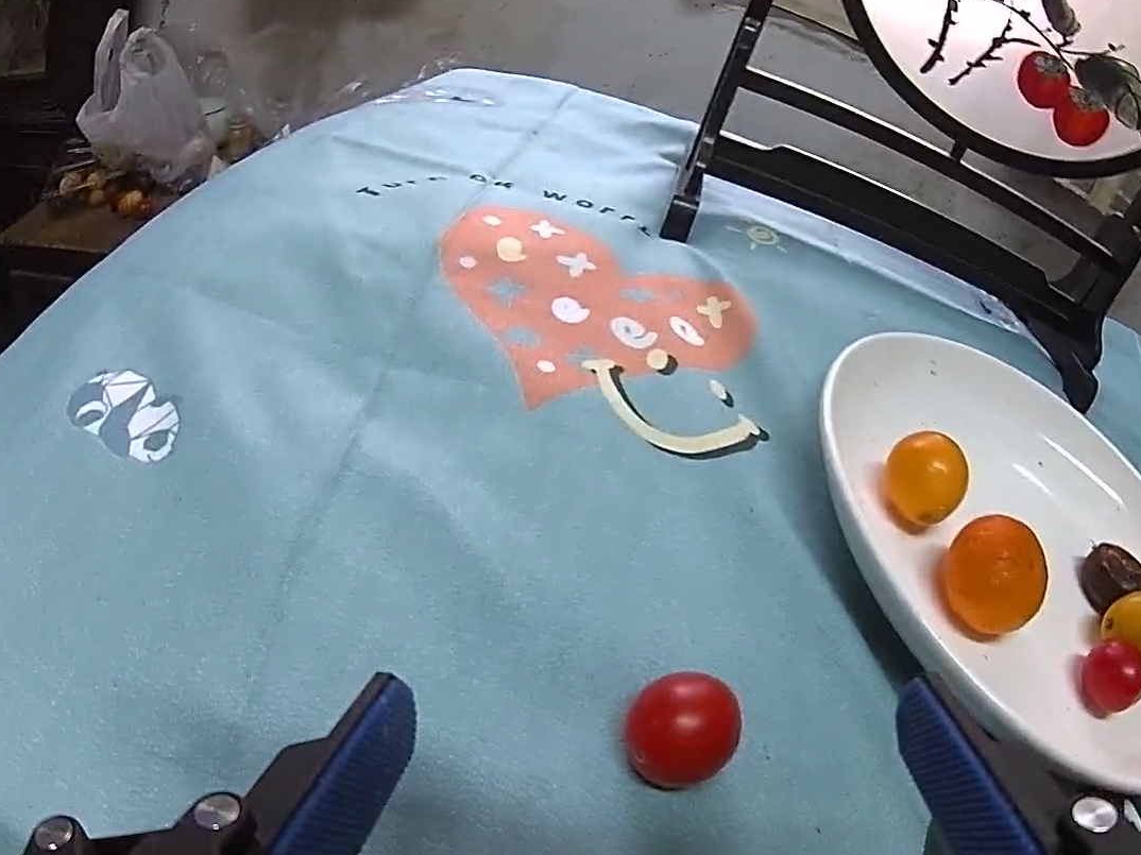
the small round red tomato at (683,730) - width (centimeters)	3.0
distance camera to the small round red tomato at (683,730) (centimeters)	15.3
